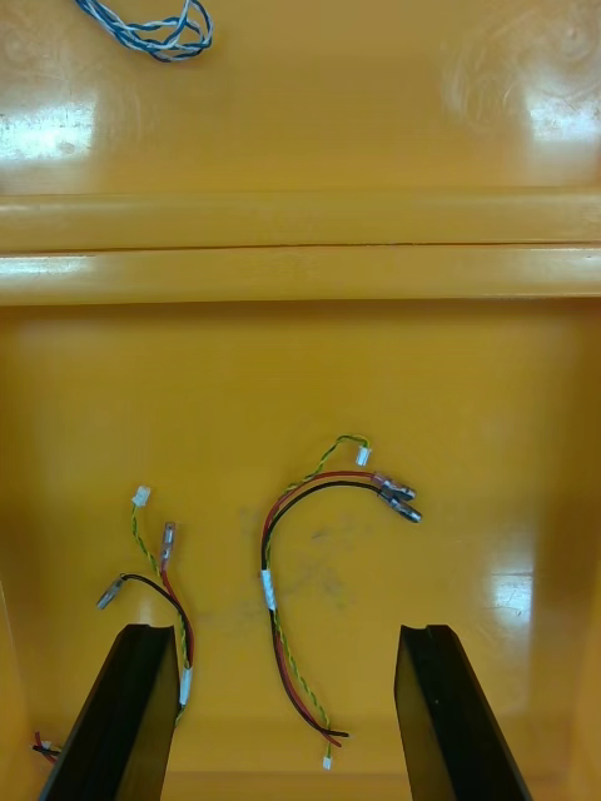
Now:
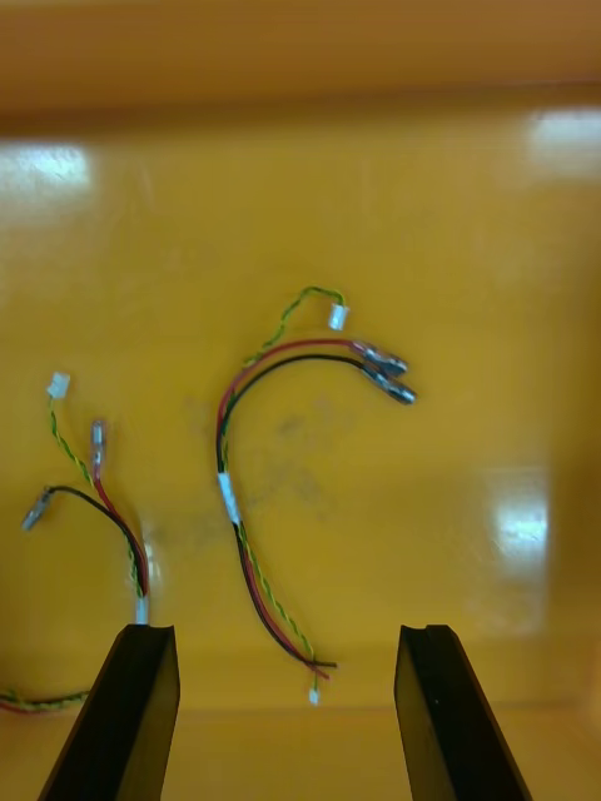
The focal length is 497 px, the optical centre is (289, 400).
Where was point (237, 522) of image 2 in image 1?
[273, 609]
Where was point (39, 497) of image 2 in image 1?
[114, 582]
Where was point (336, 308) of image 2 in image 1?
[362, 450]
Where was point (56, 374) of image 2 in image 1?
[141, 488]
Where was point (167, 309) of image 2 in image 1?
[231, 445]
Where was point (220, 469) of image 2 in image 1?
[264, 567]
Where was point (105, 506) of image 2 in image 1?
[167, 591]
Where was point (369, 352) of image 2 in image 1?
[386, 482]
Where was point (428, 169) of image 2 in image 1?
[434, 355]
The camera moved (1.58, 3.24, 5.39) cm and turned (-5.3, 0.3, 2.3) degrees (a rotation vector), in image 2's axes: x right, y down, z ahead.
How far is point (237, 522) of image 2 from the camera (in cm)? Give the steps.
In image 1: (273, 609)
Lens distortion: small
With the camera's turn undone = (273, 609) rotated by (5.3, -0.3, -2.3) degrees = (278, 557)
Shift in x = 278 - 237 = 41 px
Pixels from centre = 278 - 289 = -11 px
Depth = (focal length * move right - pixels from centre * move ahead) / shift = (497 * 1.58 - (-11) * 5.39) / 41 = (785.26 - (-59.29)) / 41 = 844.55 / 41 = 20.6 cm
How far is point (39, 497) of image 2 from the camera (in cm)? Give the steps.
In image 1: (114, 582)
Lens distortion: small
With the camera's turn undone = (114, 582) rotated by (5.3, -0.3, -2.3) degrees = (123, 538)
Shift in x = 123 - 39 = 84 px
Pixels from centre = 123 - 289 = -166 px
Depth = (focal length * move right - pixels from centre * move ahead) / shift = (497 * 1.58 - (-166) * 5.39) / 84 = (785.26 - (-894.74)) / 84 = 1680 / 84 = 20.0 cm
